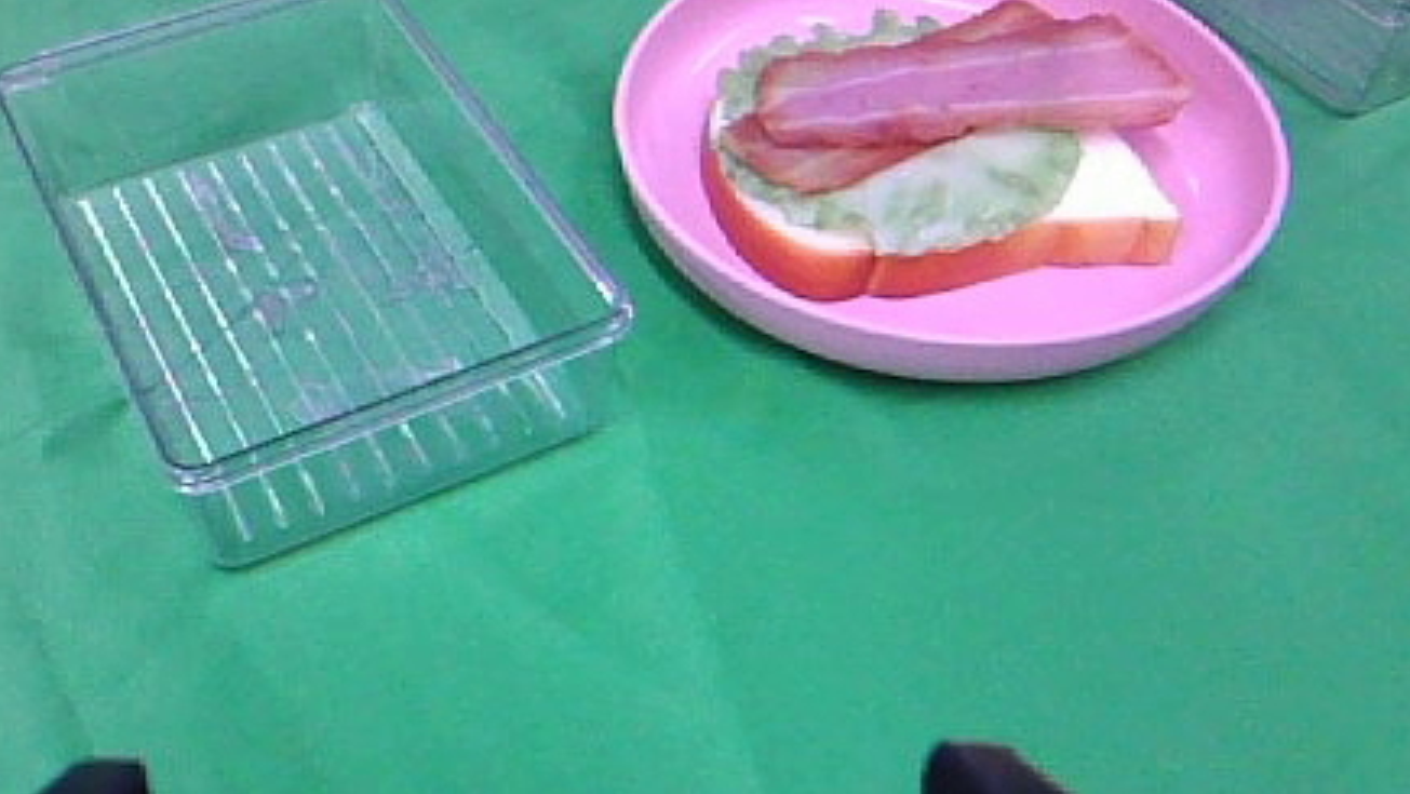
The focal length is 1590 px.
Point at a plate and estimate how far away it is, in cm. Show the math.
Pixel: (1223, 160)
Edges: (617, 88), (1275, 220)
Apparent size = √((1275 − 617)² + (220 − 88)²) = 671 px
Real size ≈ 20.7 cm
Depth = focal length × real size ÷ apparent size = 1590 × 20.7 ÷ 671 = 49.1 cm
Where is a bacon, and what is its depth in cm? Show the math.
Pixel: (1077, 76)
Edges: (759, 100), (1172, 67)
Apparent size = √((1172 − 759)² + (100 − 67)²) = 414 px
Real size ≈ 13.5 cm
Depth = focal length × real size ÷ apparent size = 1590 × 13.5 ÷ 414 = 51.8 cm
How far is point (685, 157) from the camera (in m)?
0.538
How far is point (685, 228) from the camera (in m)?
0.515
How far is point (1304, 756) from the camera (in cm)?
39.9
